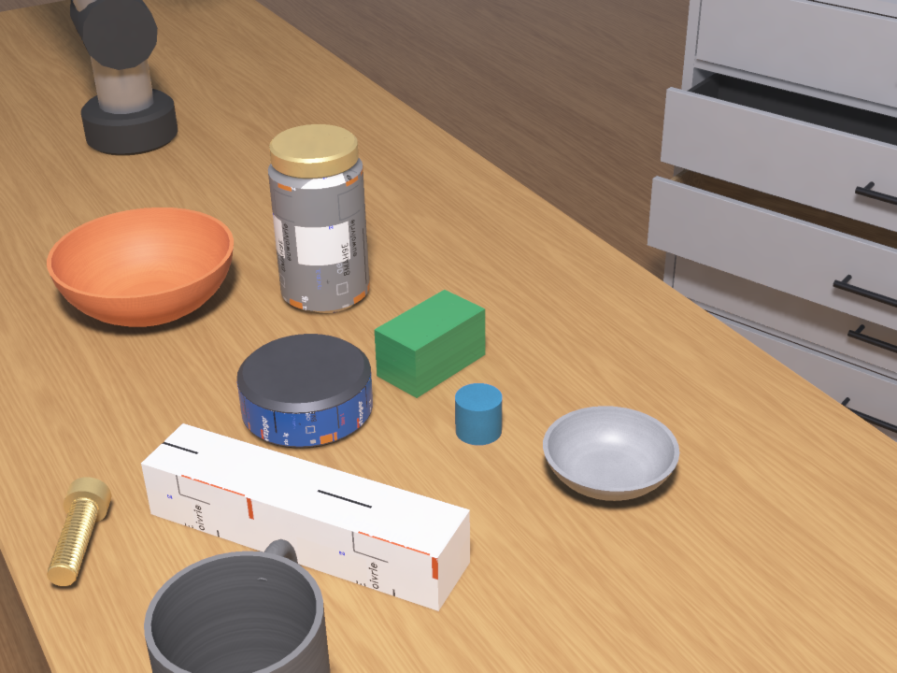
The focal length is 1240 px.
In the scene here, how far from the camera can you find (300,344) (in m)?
0.806

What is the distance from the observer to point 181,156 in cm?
112.8

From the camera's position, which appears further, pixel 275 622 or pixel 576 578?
pixel 576 578

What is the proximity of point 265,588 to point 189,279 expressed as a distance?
16.28 inches

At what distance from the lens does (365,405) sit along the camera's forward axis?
0.781 metres

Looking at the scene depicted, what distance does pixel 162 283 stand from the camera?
0.933m

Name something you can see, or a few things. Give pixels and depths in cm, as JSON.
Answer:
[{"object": "can", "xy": [305, 391], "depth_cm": 76.2}, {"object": "bolt", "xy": [78, 527], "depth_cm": 68.6}]

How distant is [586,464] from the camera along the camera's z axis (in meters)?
0.748

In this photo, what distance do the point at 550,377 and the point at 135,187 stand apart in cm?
45.0

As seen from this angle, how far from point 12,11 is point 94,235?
67.1 centimetres

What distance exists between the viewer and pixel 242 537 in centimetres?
69.5

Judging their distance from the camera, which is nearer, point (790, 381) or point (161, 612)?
point (161, 612)

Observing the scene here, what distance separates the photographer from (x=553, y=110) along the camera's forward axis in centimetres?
327.3

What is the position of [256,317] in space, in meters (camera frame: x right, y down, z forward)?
(-0.140, -0.014, 0.899)

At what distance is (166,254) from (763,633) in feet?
1.754

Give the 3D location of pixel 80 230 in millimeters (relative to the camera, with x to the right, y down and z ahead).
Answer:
(-274, -79, 921)

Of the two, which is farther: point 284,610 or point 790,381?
point 790,381

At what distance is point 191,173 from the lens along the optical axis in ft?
3.606
